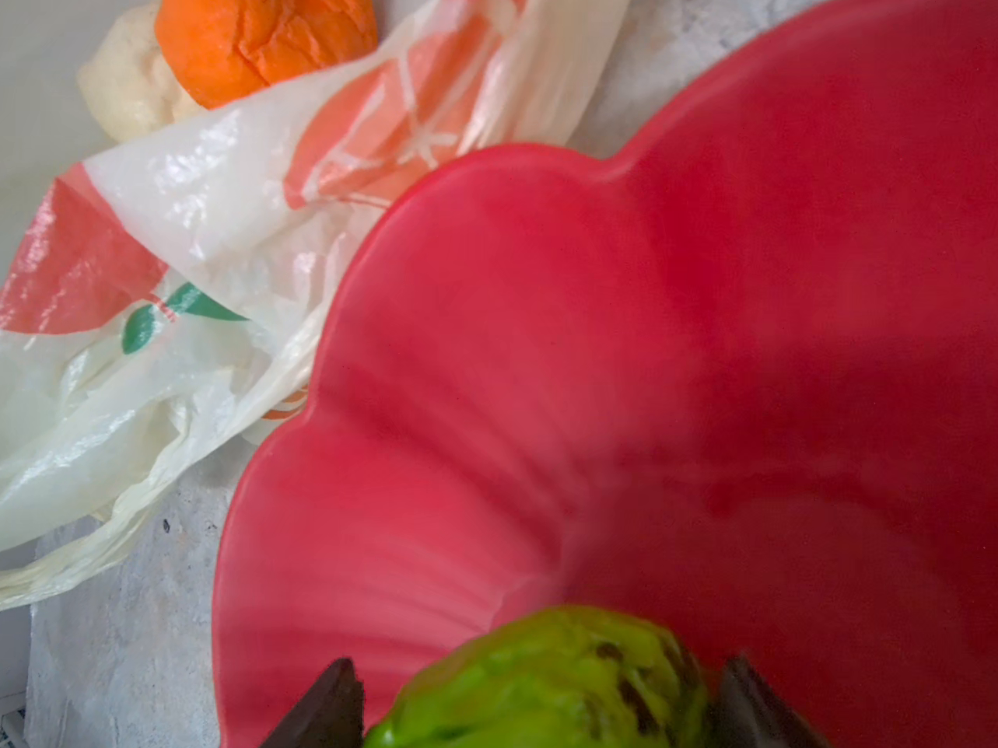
Measure how far the green fruit at [545, 721] is from the gripper's fingertips. Report lengths in inches. Format: JSON
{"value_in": 1.1}
